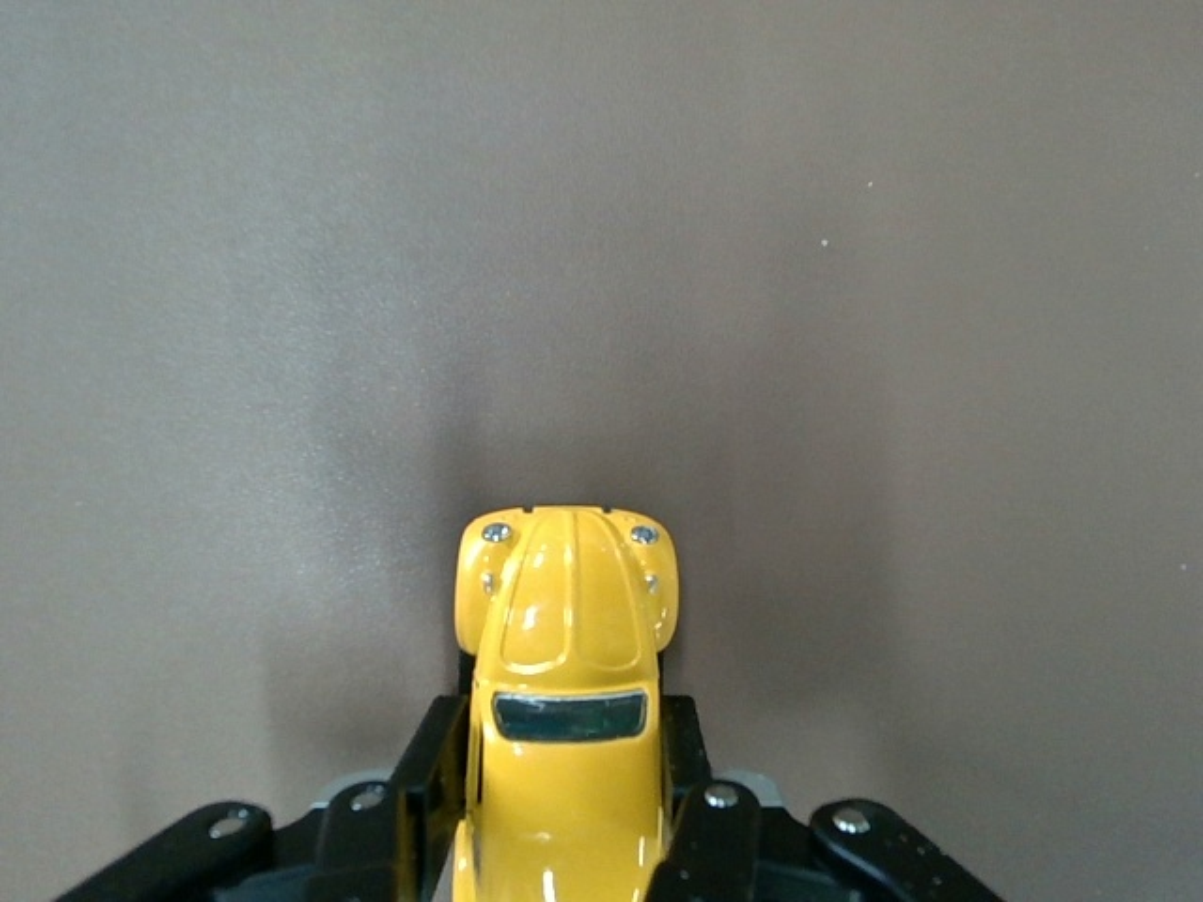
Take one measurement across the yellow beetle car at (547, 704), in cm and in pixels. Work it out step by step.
Physical size ≈ 3.6 cm
Opposite edges: (470, 704), (658, 705)
Apparent size = √((658 − 470)² + (705 − 704)²) = 188 px
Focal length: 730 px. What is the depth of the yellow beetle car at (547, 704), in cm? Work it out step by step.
Distance from the camera = focal length × physical size / apparent size = 730 × 3.6 / 188 = 14.0 cm
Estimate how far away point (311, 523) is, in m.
0.16
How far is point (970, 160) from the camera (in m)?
0.18
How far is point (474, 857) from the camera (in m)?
0.13
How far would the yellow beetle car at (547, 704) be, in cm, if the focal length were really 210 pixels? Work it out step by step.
Distance from the camera = focal length × physical size / apparent size = 210 × 3.6 / 188 = 4.0 cm
